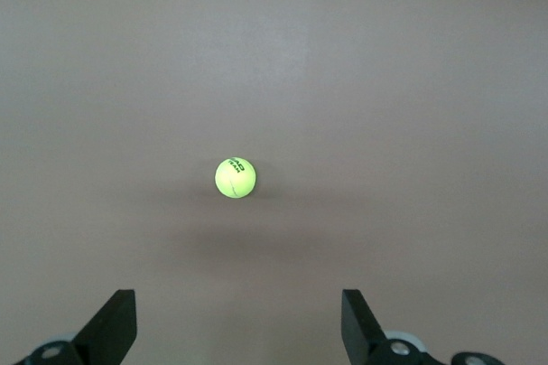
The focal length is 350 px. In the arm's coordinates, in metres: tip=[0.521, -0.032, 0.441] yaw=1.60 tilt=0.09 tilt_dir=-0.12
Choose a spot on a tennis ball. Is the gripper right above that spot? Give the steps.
Tennis ball: at (236, 173)
Where the gripper would land: (259, 153)
Offset right in the image ~ -0.036 m
Offset up in the image ~ -0.022 m
Image right, in the arm's axes = (cos(yaw), sin(yaw)) = (cos(1.60), sin(1.60)) = (-0.029, 1.000)
Image up, in the arm's axes = (-sin(yaw), cos(yaw)) = (-1.000, -0.029)
Move = offset right * image right + offset up * image up = -0.036 * (-0.029, 1.000) + (-0.022) * (-1.000, -0.029) = (0.023, -0.035) m
New position = tip + move = (0.521, -0.032) + (0.023, -0.035) = (0.544, -0.067) m
Length of the move = sqrt(0.023**2 + (-0.035)**2) = 0.042 m
Lined up (within 0.02 m)? 0.042 >= 0.02, so no
